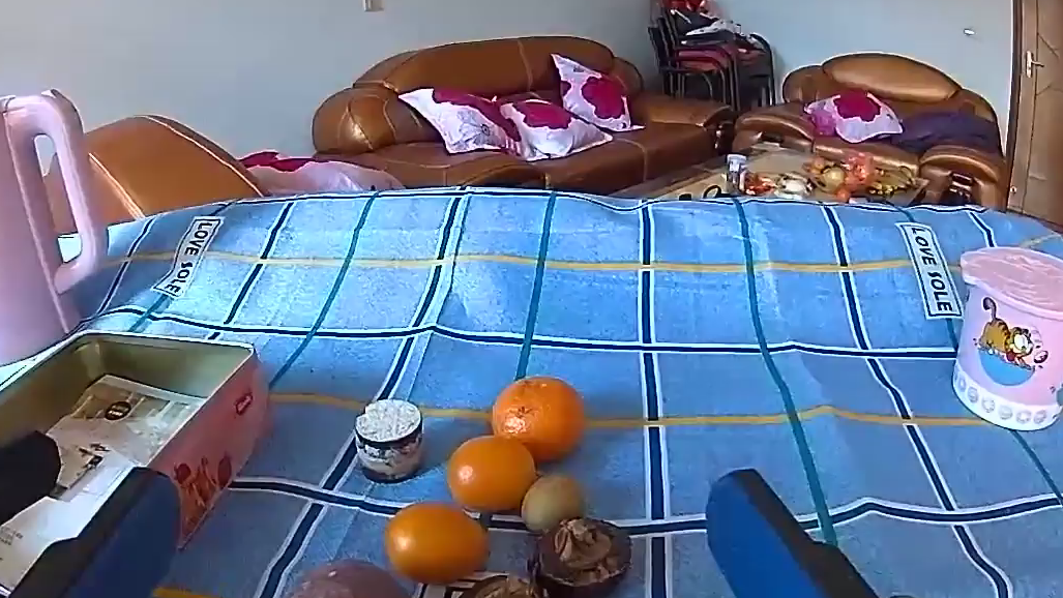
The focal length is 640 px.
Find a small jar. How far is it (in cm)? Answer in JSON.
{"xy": [391, 424], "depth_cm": 30.1}
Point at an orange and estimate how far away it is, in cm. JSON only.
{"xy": [489, 471], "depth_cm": 26.8}
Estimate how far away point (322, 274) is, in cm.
49.9
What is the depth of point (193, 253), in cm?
53.9
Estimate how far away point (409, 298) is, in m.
0.462
